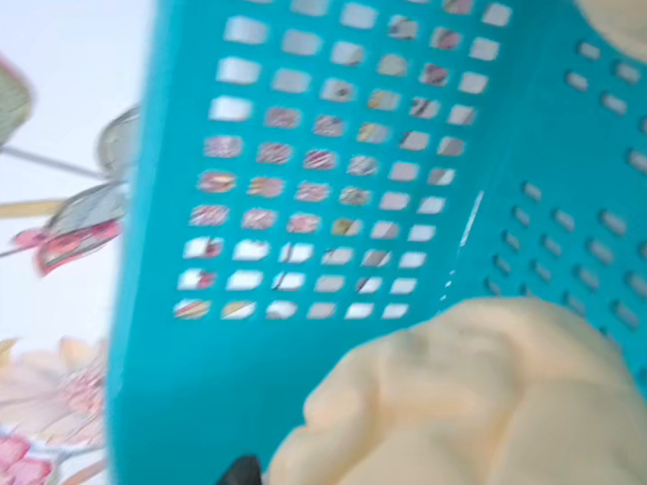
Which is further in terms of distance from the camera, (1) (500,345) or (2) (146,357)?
(2) (146,357)

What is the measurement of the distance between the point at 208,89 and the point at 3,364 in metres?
0.24

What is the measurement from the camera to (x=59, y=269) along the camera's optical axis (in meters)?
0.30

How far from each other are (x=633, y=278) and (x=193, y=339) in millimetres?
130

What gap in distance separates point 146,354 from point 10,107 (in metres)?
0.10

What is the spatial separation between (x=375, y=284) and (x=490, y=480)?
134 mm

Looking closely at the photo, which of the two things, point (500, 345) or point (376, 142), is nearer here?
point (500, 345)

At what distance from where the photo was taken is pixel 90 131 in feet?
0.80

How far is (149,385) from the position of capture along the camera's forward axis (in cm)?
19.8

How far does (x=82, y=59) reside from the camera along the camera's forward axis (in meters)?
0.22

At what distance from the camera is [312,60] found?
0.16 meters

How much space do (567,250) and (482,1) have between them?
0.07 m

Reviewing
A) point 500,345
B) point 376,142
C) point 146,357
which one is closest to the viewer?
point 500,345

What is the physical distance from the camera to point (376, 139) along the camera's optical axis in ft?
0.58

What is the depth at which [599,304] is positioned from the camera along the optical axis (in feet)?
0.51

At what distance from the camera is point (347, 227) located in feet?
0.64

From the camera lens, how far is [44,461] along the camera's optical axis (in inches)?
17.88

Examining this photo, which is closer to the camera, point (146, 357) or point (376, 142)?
point (376, 142)

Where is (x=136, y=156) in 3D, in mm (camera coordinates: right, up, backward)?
(-48, 23, -176)

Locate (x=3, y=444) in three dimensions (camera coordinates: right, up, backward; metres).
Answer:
(-0.175, -0.104, -0.420)

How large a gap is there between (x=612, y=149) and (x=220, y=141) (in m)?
0.11

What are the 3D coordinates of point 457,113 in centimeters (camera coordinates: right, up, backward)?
(4.2, 3.8, -17.8)

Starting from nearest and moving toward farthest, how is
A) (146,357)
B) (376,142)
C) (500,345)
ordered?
(500,345), (376,142), (146,357)
